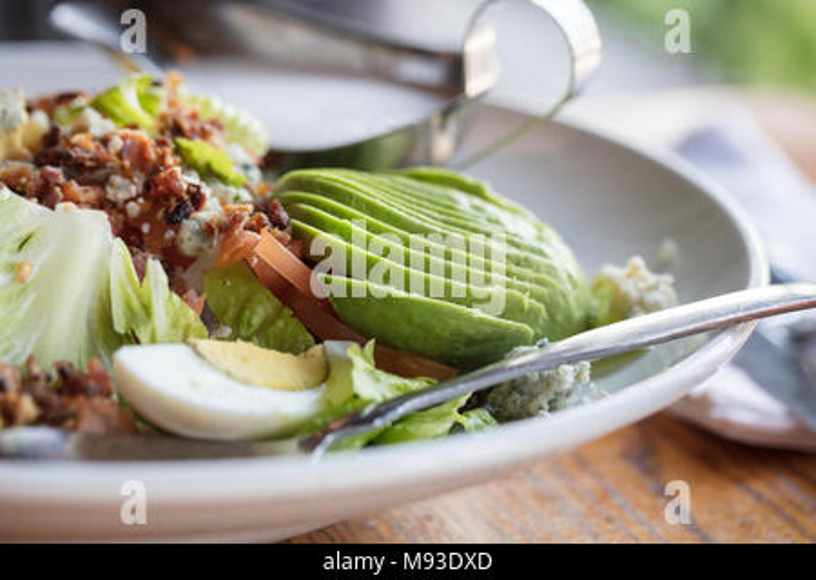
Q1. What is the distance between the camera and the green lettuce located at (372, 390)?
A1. 14.4 in

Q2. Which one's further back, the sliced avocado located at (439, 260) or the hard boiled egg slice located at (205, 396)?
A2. The sliced avocado

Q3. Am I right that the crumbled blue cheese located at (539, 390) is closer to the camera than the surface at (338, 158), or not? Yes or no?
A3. Yes

